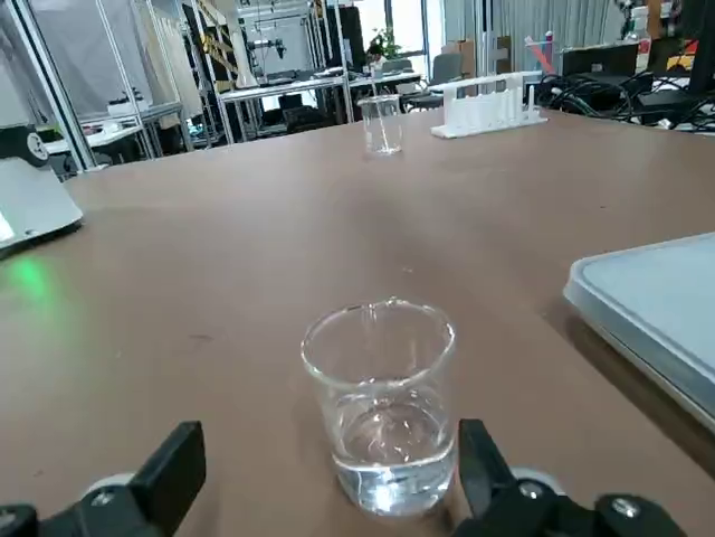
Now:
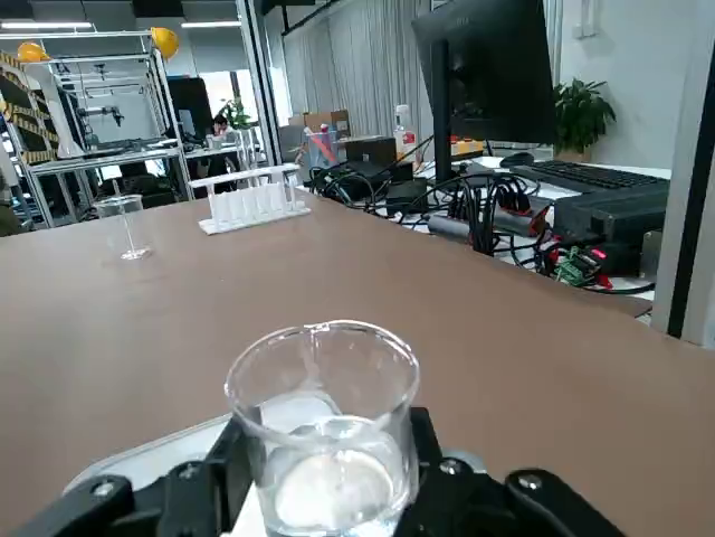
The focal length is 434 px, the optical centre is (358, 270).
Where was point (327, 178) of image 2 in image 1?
[556, 90]
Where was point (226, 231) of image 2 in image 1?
[463, 135]
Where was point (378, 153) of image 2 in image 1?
[613, 63]
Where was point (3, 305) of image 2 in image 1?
[302, 184]
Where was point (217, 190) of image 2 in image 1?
[458, 95]
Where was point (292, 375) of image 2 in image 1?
out of view
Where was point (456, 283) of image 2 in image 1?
out of view
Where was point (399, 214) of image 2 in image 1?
[665, 121]
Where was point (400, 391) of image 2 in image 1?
out of view
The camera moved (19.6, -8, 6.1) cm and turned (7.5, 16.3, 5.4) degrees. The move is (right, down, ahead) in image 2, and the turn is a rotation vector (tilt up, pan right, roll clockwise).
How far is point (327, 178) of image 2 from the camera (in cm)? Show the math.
Same point in image 1: (556, 90)
Lens distortion: small
With the camera's turn undone = (556, 90) rotated by (-7.5, -16.3, -5.4) degrees = (403, 154)
Shift in x = 403 - 327 = 76 px
Pixels from centre = 403 - 358 = 45 px
Depth = (focal length * move right - pixels from centre * move ahead) / shift = (434 * 19.6 - 45 * 6.1) / 76 = (8506.4 - 274.5) / 76 = 8231.9 / 76 = 108.3 cm
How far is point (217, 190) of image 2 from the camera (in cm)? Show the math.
Same point in image 1: (458, 95)
Lens distortion: small
With the camera's turn undone = (458, 95) rotated by (-7.5, -16.3, -5.4) degrees = (318, 159)
Shift in x = 318 - 217 = 101 px
Pixels from centre = 318 - 358 = -40 px
Depth = (focal length * move right - pixels from centre * move ahead) / shift = (434 * 19.6 - (-40) * 6.1) / 101 = (8506.4 - (-244)) / 101 = 8750.4 / 101 = 86.6 cm
